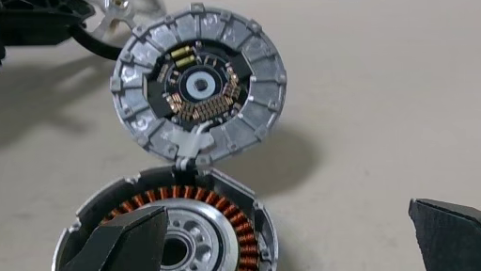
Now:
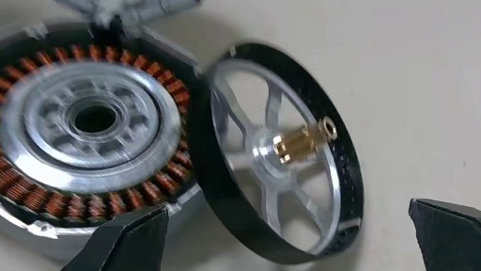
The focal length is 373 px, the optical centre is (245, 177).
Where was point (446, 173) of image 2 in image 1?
out of view
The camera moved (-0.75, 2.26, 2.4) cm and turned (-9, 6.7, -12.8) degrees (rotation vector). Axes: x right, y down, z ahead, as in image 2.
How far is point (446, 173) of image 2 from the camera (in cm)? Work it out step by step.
Same point in image 1: out of view, so can't triangulate
Depth ≈ 19.2 cm
